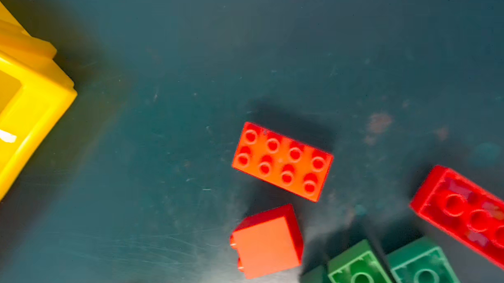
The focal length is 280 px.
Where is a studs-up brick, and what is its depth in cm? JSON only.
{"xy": [276, 159], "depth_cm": 18.6}
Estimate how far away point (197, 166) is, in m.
0.218
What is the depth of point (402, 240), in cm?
19.5
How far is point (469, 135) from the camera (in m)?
0.182
